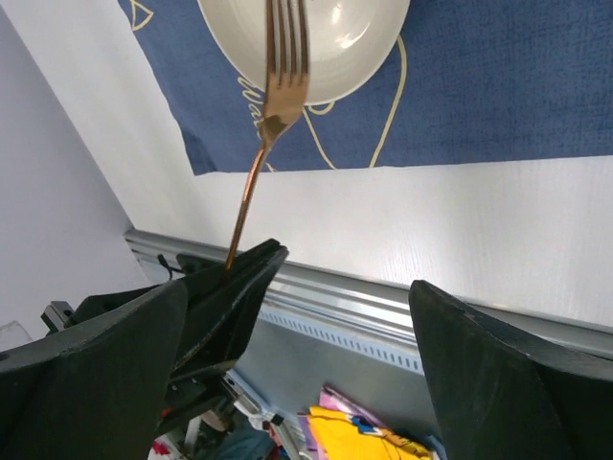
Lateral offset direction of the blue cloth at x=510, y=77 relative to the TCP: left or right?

Right

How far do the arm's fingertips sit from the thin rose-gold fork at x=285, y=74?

0.101 meters

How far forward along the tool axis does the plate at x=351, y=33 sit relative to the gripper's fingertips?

0.223 meters

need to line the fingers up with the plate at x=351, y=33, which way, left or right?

Right

